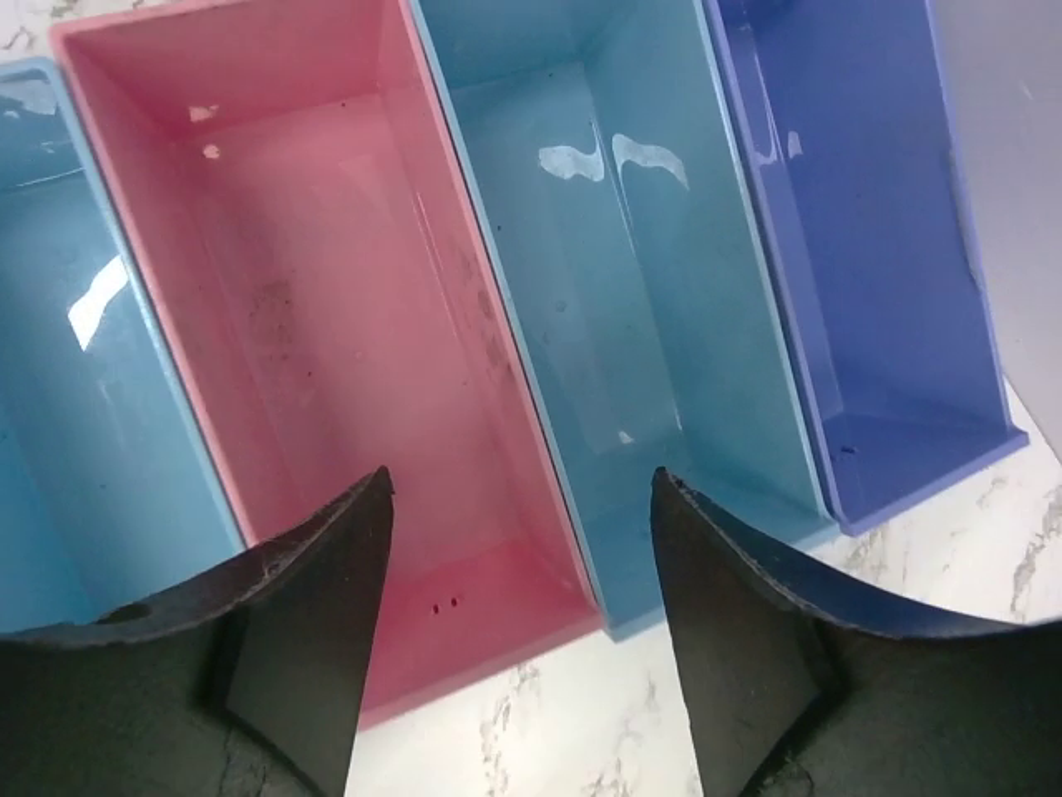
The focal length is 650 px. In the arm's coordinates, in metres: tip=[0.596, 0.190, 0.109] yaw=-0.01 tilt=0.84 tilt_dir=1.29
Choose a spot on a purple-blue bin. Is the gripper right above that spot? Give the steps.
Purple-blue bin: at (835, 87)
Going straight down, the gripper lands at: (454, 444)
Offset right in the picture ≈ 0.130 m
Offset up in the picture ≈ 0.125 m
Picture right, in the arm's axes = (cos(yaw), sin(yaw)) = (cos(-0.01), sin(-0.01)) = (1.000, -0.010)
Picture up, in the arm's axes = (-sin(yaw), cos(yaw)) = (0.010, 1.000)
Move = offset right × picture right + offset up × picture up = 0.130 × (1.000, -0.010) + 0.125 × (0.010, 1.000) = (0.131, 0.124) m
New position = tip + move = (0.596, 0.190) + (0.131, 0.124) = (0.727, 0.314) m
Length of the move = √(0.131² + 0.124²) = 0.180 m
Lined up (within 0.02 m)? 0.180 ≥ 0.02, so no
